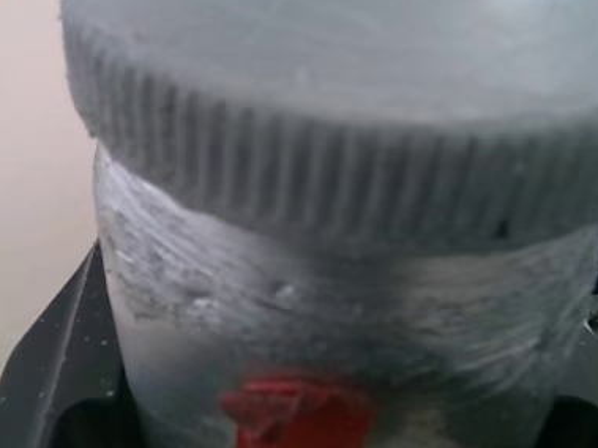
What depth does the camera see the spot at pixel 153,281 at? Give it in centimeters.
Its depth is about 6cm.
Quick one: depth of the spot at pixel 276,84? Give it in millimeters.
49mm or so.
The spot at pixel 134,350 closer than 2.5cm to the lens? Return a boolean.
False
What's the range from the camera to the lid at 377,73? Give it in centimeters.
5cm, roughly.
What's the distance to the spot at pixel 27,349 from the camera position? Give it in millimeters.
The camera is 63mm from the spot at pixel 27,349.
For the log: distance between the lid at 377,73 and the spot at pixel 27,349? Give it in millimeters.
Just about 44mm.
